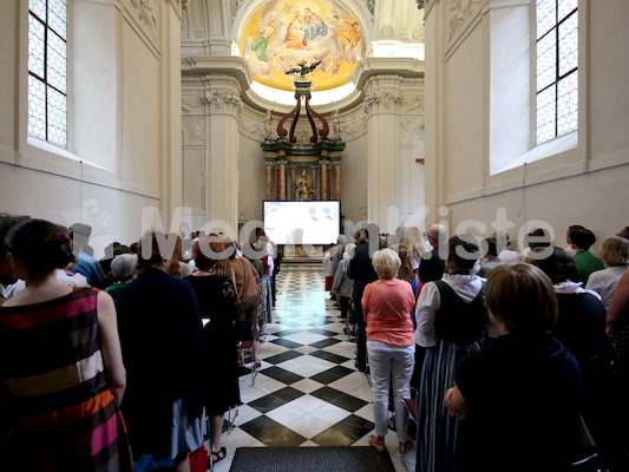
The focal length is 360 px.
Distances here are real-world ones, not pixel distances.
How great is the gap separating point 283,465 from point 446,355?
62.0 inches

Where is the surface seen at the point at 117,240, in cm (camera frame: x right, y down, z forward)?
(-303, 6, 545)

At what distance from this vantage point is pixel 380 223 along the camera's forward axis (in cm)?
1352

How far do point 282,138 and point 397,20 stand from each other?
6747 mm

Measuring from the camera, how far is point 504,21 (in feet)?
18.6

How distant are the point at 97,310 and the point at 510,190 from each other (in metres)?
5.37

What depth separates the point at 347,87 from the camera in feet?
57.7

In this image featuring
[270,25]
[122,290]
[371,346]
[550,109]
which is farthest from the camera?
[270,25]

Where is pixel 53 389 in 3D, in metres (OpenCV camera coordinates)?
(-0.97, 0.57, 1.31)

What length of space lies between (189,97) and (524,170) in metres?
11.8

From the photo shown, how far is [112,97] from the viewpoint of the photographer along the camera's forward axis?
544 centimetres

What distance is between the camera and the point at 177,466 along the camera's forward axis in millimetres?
2089

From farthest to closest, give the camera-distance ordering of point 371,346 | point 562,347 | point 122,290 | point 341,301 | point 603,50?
1. point 341,301
2. point 603,50
3. point 371,346
4. point 122,290
5. point 562,347

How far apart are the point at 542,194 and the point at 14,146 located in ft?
19.4

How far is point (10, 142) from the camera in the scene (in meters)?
3.38

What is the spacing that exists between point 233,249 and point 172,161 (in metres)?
4.49

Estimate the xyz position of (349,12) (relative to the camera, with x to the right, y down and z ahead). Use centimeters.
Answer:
(149, -949, 1523)

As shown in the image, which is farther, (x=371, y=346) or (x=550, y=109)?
(x=550, y=109)

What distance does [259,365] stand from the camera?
4716 mm

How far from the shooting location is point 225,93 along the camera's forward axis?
1302cm

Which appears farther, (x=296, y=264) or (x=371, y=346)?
(x=296, y=264)

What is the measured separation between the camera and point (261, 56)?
16806 mm

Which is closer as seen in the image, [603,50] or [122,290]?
[122,290]
